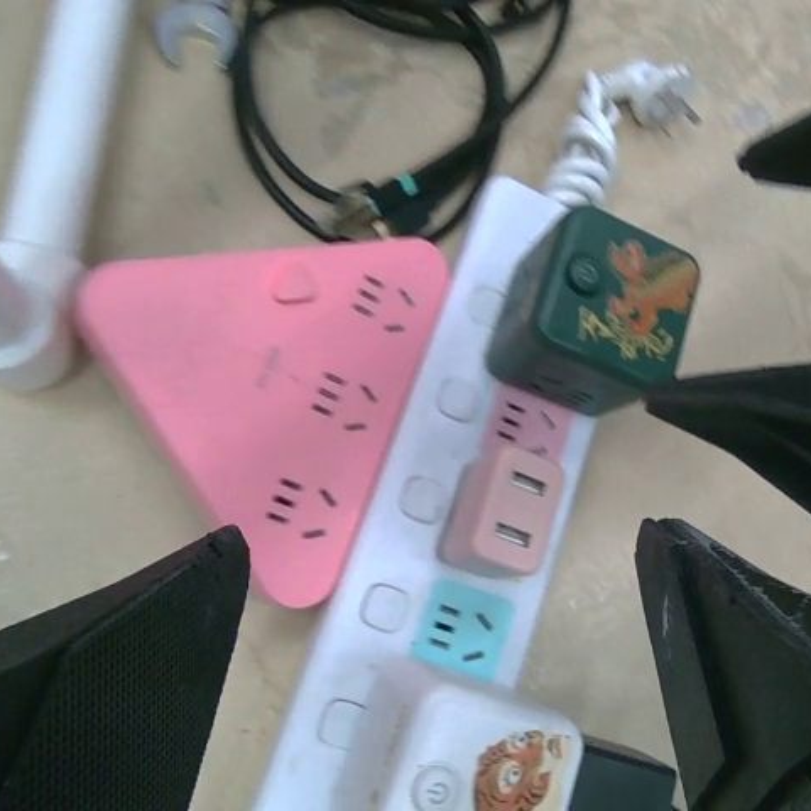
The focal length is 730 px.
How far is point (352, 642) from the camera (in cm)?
25.7
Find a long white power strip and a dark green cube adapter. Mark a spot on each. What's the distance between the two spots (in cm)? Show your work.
Long white power strip: pixel (374, 624), depth ≈ 26.0 cm
Dark green cube adapter: pixel (593, 321), depth ≈ 24.5 cm
Difference in the image plane ≈ 13.1 cm
Depth difference = 26.0 - 24.5 = 1.5 cm
Straight-line distance = √(difference in the image plane² + depth difference²) = √(13.1² + 1.5²) = 13.2 cm
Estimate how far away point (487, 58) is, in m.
0.340
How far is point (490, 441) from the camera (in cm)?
28.8
